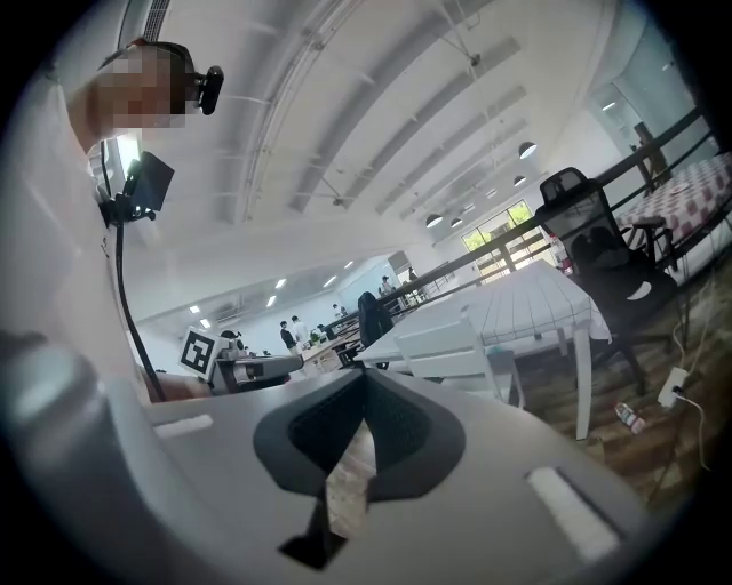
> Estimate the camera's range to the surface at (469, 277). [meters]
Maybe 5.704 meters.
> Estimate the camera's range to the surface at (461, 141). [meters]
Maybe 3.235 meters.
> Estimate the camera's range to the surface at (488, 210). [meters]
Maybe 5.143 meters.
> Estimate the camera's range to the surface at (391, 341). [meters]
Maybe 1.122 meters.
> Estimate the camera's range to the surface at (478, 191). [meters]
Maybe 5.036 meters.
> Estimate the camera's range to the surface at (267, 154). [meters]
Maybe 1.908 meters.
